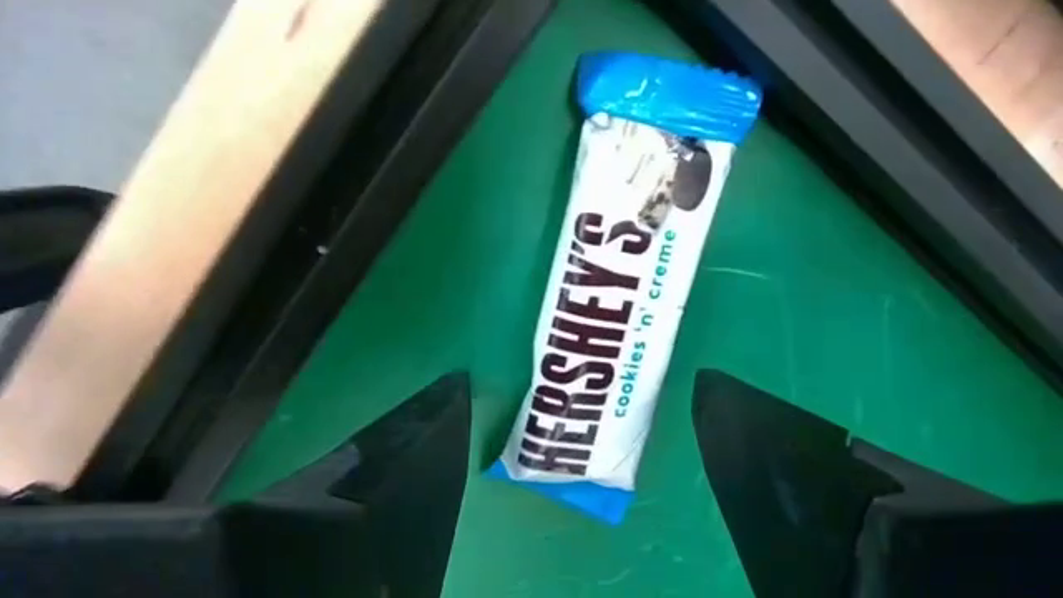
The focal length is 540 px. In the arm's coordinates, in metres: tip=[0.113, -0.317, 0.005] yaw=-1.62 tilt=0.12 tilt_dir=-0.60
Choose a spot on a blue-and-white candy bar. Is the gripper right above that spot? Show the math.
Blue-and-white candy bar: at (623, 339)
Where the gripper would land: (593, 390)
Error right in the image ~ 0.006 m
Error up in the image ~ 0.010 m
Image right, in the arm's axes = (cos(yaw), sin(yaw)) = (cos(-1.62), sin(-1.62)) = (-0.049, -0.999)
Image up, in the arm's axes = (-sin(yaw), cos(yaw)) = (0.999, -0.049)
Move = error right * image right + error up * image up = 0.006 * (-0.049, -0.999) + 0.010 * (0.999, -0.049) = (0.010, -0.006) m
New position = tip + move = (0.113, -0.317) + (0.010, -0.006) = (0.123, -0.323) m
Length of the move = sqrt(0.010**2 + (-0.006)**2) = 0.012 m
Lined up (within 0.02 m)? 0.012 < 0.02, so yes
